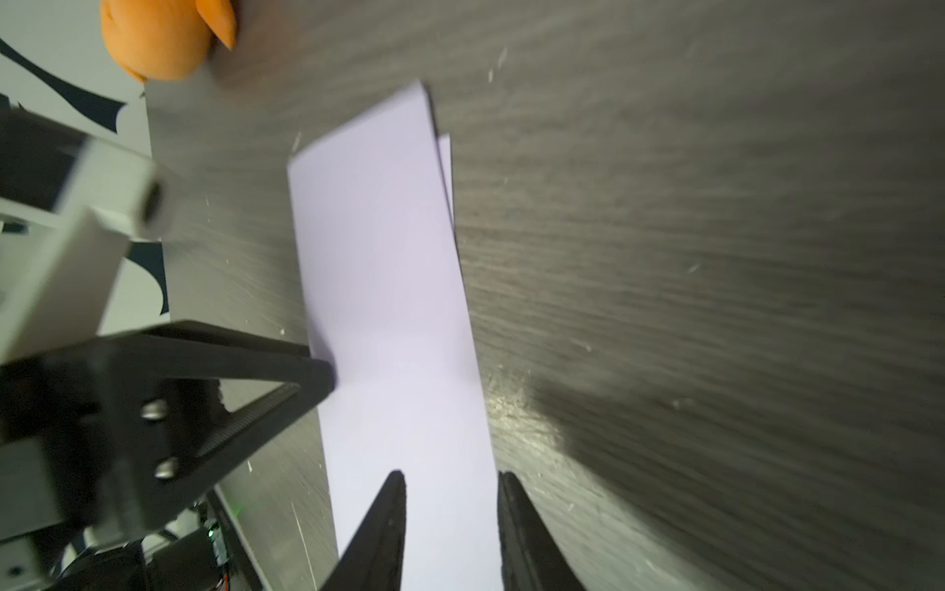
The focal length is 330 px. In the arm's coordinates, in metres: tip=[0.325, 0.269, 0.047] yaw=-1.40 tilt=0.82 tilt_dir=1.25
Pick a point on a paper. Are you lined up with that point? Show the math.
Paper: pixel (401, 415)
Spot straight below the gripper: (509, 443)
Offset right in the image: about -0.056 m
Offset up in the image: about -0.007 m (as if seen from straight overhead; perspective puts the point's pixel above the landing spot)
Image right, in the arm's axes = (cos(yaw), sin(yaw)) = (cos(-1.40), sin(-1.40)) = (0.170, -0.985)
Image up, in the arm's axes = (-sin(yaw), cos(yaw)) = (0.985, 0.170)
Move = offset right * image right + offset up * image up = -0.056 * (0.170, -0.985) + (-0.007) * (0.985, 0.170) = (-0.016, 0.054) m
Goal = tip + move = (0.325, 0.269) + (-0.016, 0.054) = (0.309, 0.323) m
Length of the move = sqrt((-0.016)^2 + 0.054^2) = 0.056 m
Lined up (within 0.02 m)? 0.056 >= 0.02, so no
